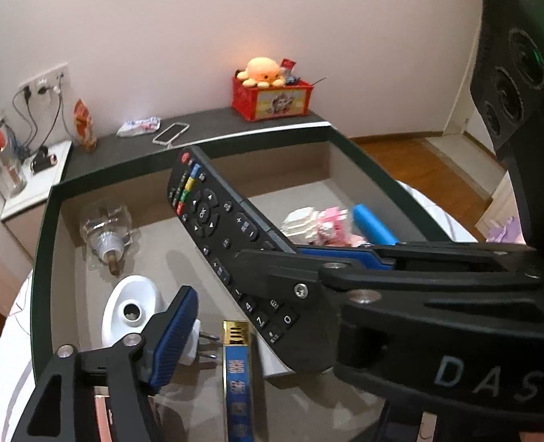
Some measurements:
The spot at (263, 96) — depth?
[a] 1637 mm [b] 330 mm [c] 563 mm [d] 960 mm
d
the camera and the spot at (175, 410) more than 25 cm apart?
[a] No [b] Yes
a
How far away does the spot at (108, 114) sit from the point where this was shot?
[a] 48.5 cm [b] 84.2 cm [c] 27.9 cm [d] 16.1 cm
b
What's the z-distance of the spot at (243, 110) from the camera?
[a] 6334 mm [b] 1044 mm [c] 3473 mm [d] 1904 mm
b
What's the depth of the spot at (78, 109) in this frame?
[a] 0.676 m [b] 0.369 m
a
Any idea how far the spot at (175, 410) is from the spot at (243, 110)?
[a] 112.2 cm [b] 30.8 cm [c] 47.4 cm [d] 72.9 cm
a
